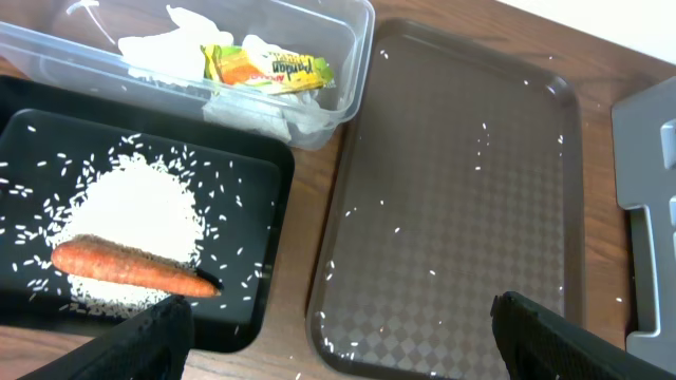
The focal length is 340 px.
### What distance is the black tray seen at (31, 137) from the camera at? Answer in centimetres. Leave out the unit.
30.8

### What distance is the spot at (519, 144) from the camera at? Answer in centimetres. Leave out the unit.
43.2

### What distance is the wrapper seen at (268, 70) from the camera at? Answer in centimetres. Leave out the unit.
33.0

### What distance is the carrot seen at (133, 271) from the camera at? Answer in centimetres. Leave out the unit.
28.1

